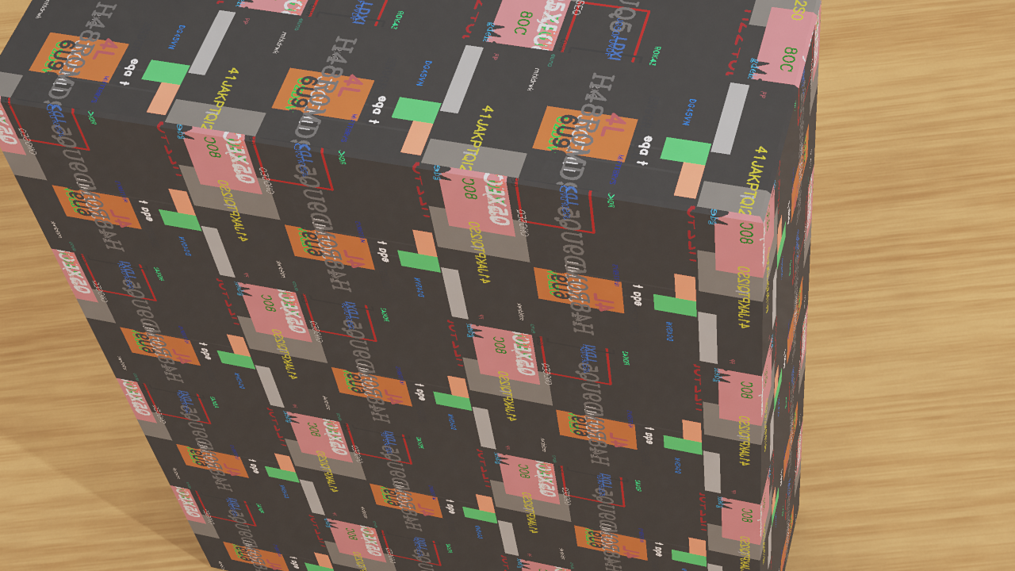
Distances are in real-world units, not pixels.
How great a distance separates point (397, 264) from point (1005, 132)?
28.7 cm

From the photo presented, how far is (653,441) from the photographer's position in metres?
0.403

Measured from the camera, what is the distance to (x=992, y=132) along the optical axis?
1.949 ft

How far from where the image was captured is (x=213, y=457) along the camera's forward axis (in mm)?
472

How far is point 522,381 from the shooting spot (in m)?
0.398

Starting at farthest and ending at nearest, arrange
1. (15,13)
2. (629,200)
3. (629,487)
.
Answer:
(15,13) → (629,487) → (629,200)

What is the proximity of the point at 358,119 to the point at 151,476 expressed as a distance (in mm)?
230

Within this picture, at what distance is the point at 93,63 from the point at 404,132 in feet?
0.221

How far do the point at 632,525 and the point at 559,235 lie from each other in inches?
4.35

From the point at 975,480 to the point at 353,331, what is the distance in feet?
0.684

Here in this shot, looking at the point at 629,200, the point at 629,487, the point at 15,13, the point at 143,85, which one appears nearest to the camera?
the point at 629,200

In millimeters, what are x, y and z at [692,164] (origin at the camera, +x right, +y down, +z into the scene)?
(34, -22, 339)

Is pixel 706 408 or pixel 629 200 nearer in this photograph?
pixel 629 200

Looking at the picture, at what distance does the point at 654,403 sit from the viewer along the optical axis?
1.281ft

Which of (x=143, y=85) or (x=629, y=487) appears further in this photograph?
(x=629, y=487)

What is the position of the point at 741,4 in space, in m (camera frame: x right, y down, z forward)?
(0.045, -0.054, 0.361)

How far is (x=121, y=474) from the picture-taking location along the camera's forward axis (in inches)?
21.77

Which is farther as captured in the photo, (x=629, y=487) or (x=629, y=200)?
(x=629, y=487)

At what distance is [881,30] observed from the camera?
624mm

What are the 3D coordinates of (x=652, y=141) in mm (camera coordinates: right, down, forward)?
(27, -26, 343)

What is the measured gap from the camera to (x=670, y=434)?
1.309 feet

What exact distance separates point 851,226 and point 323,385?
0.713ft

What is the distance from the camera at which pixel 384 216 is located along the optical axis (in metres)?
0.362
